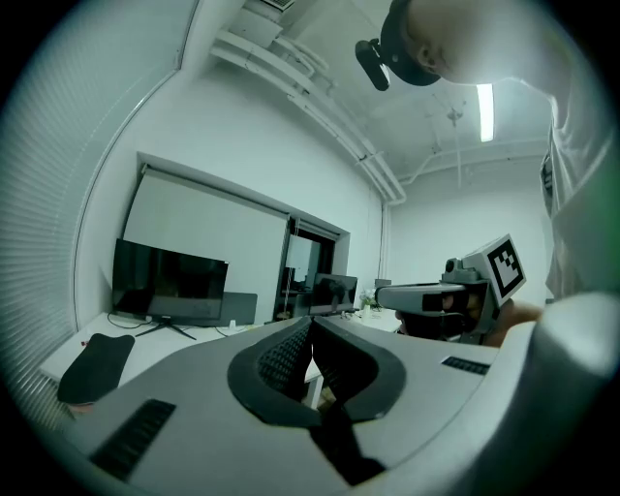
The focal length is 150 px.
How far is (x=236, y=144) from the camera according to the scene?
3.321 feet

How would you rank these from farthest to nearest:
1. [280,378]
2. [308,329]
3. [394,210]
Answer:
[394,210], [308,329], [280,378]

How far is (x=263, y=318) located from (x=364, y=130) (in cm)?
300.5

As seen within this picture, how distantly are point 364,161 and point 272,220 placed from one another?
158.0 cm

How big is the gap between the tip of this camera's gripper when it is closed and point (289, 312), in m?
1.641

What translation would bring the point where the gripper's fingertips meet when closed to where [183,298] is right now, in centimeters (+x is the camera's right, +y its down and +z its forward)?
(-72.8, 23.9, 54.0)

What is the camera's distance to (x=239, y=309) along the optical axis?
95.0 centimetres

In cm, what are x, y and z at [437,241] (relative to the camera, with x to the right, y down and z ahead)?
(230.0, -10.2, 217.3)

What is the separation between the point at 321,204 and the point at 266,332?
1643 millimetres

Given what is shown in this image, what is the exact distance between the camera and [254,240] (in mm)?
1265

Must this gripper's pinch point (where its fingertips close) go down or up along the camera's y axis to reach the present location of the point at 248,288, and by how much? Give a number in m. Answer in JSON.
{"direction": "down", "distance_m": 0.310}

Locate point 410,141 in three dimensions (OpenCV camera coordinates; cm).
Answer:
(176.9, -187.8, 196.8)

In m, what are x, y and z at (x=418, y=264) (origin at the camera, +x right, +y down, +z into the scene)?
(2.005, 0.328, 2.343)

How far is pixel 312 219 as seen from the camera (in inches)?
64.23

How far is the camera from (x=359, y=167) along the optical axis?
88.72 inches

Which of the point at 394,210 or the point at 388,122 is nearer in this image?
the point at 388,122

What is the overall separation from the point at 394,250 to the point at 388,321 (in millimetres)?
1691

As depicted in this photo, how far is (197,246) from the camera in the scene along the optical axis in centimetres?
95.7

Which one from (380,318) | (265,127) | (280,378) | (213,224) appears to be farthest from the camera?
(380,318)

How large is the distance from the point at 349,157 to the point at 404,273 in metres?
2.306

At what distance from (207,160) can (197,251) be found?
0.698m

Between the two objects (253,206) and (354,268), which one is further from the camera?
(354,268)

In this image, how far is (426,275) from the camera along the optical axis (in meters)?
2.209

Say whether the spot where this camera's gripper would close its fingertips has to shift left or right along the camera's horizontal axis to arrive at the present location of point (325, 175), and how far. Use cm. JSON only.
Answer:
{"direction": "right", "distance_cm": 16.9}

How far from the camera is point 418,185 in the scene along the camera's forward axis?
2519mm

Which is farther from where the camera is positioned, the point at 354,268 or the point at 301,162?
the point at 354,268

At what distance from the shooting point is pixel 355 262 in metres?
2.030
